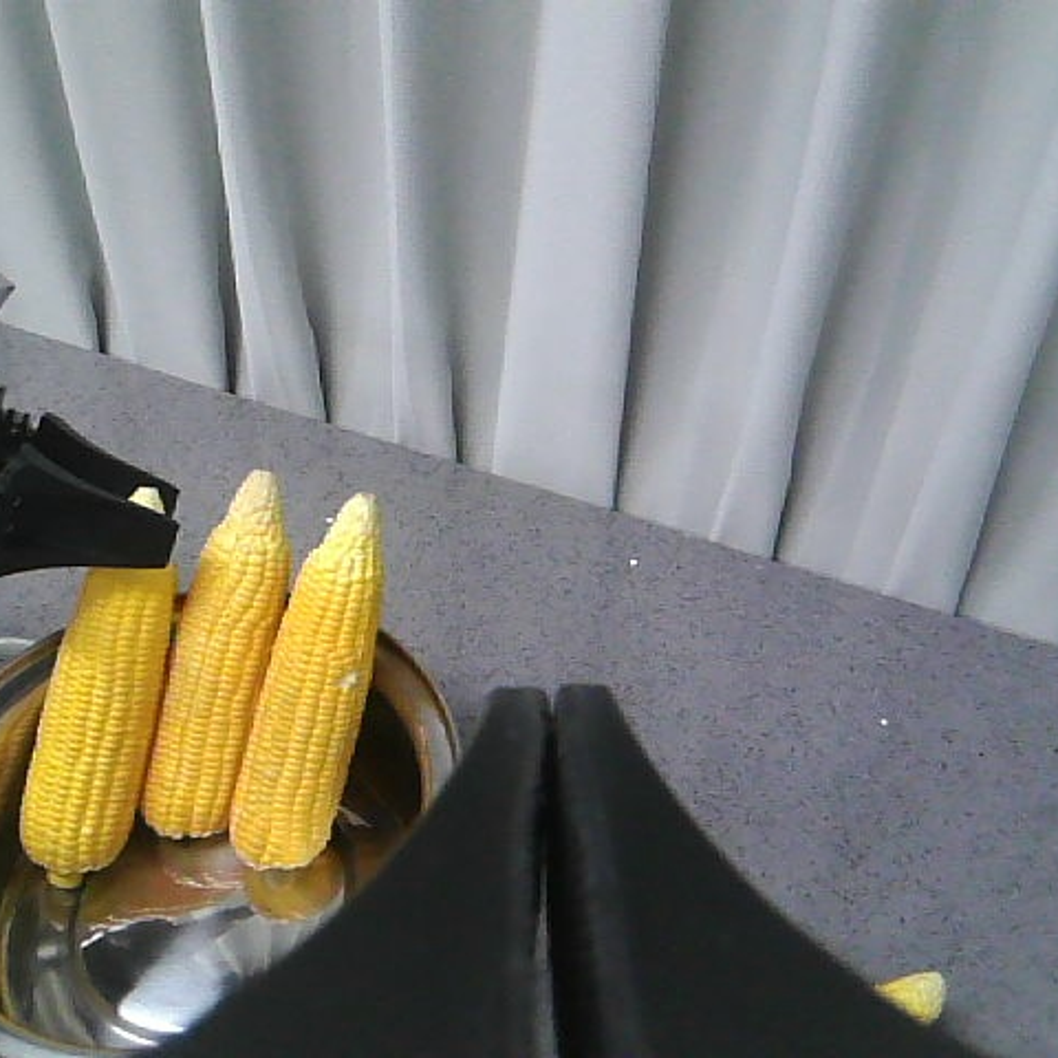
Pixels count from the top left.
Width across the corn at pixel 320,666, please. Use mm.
That'd be about 45 mm.
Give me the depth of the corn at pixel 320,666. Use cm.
It's about 48.9 cm away.
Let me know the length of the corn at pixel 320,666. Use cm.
close to 17.8 cm
